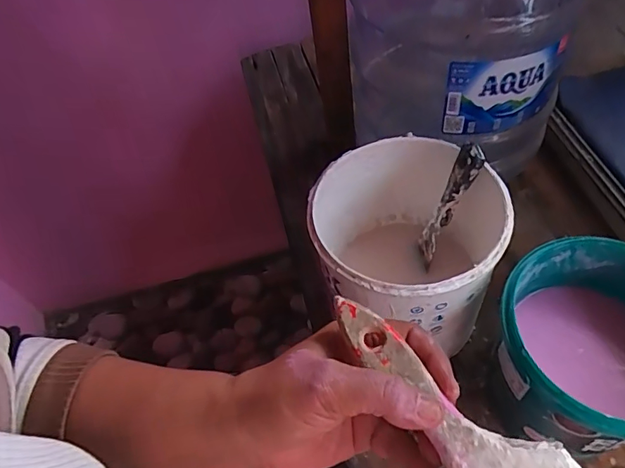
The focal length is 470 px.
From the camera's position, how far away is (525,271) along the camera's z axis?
408mm

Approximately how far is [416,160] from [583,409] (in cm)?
27.3

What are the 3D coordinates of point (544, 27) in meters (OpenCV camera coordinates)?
(0.219, -0.196, 0.430)

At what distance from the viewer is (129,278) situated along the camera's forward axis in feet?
4.527

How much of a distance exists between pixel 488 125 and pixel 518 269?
19.3 centimetres

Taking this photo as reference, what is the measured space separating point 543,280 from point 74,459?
40.2 cm

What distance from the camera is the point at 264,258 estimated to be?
139.6 cm

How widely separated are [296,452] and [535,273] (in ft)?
0.946

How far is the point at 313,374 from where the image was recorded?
233 millimetres

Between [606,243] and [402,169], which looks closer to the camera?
[606,243]

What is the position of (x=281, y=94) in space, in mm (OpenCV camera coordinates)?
(-50, -235, 802)

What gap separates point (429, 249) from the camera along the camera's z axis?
1.733ft

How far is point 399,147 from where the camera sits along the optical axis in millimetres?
467

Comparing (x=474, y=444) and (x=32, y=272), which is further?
(x=32, y=272)

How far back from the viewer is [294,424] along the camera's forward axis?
0.234 m

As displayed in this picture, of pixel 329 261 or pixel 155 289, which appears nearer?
pixel 329 261

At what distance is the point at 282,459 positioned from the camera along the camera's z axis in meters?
0.258

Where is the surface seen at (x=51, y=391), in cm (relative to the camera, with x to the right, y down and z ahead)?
(-16.1, 9.8, 30.7)

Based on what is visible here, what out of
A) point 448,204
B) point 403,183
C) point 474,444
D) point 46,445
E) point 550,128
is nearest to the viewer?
point 474,444

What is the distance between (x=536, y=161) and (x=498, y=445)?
487 millimetres

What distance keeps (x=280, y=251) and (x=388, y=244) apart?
813 mm

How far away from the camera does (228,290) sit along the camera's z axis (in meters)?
1.435

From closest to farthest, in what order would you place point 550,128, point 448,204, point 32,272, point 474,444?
point 474,444
point 448,204
point 550,128
point 32,272
